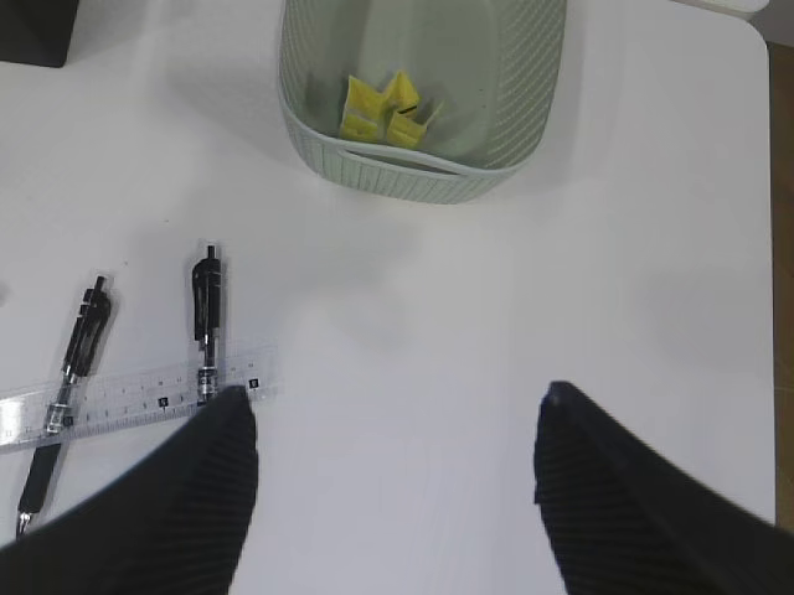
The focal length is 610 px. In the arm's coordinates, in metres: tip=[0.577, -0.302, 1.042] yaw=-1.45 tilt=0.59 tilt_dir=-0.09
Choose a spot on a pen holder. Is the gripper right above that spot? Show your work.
Pen holder: pixel (34, 25)
Going straight down, the gripper lands at: (327, 377)
Error right in the image ≈ -0.170 m
Error up in the image ≈ 0.203 m
Image right, in the arm's axes = (cos(yaw), sin(yaw)) = (cos(-1.45), sin(-1.45)) = (0.121, -0.993)
Image up, in the arm's axes = (-sin(yaw), cos(yaw)) = (0.993, 0.121)
Move = error right × image right + error up × image up = -0.170 × (0.121, -0.993) + 0.203 × (0.993, 0.121) = (0.181, 0.193) m
Goal = tip + move = (0.577, -0.302) + (0.181, 0.193) = (0.758, -0.109) m
Length of the move = √(0.181² + 0.193²) = 0.265 m
Lined up (within 0.02 m)? 0.265 ≥ 0.02, so no
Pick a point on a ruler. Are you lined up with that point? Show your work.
Ruler: pixel (106, 405)
Going straight down, the gripper lands at: (327, 377)
Error right in the image ≈ -0.122 m
Error up in the image ≈ -0.013 m
Image right, in the arm's axes = (cos(yaw), sin(yaw)) = (cos(-1.45), sin(-1.45)) = (0.121, -0.993)
Image up, in the arm's axes = (-sin(yaw), cos(yaw)) = (0.993, 0.121)
Move = error right × image right + error up × image up = -0.122 × (0.121, -0.993) + (-0.013) × (0.993, 0.121) = (-0.028, 0.120) m
Goal = tip + move = (0.577, -0.302) + (-0.028, 0.120) = (0.549, -0.182) m
Length of the move = √((-0.028)² + 0.120²) = 0.123 m
Lined up (within 0.02 m)? 0.123 ≥ 0.02, so no
